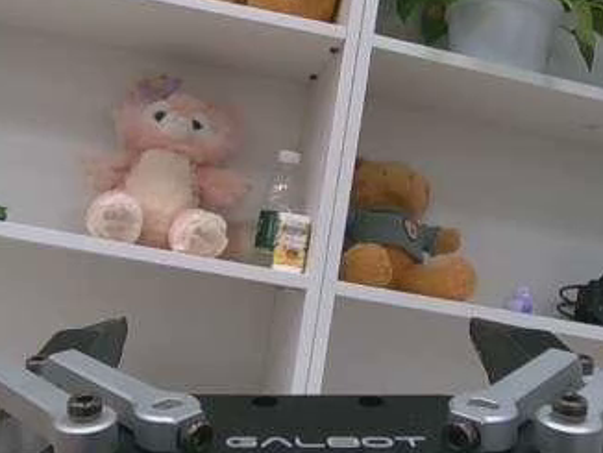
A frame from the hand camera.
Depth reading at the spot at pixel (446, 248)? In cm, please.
115.8
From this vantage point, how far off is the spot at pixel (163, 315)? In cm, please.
115.2
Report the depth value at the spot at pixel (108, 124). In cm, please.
114.7
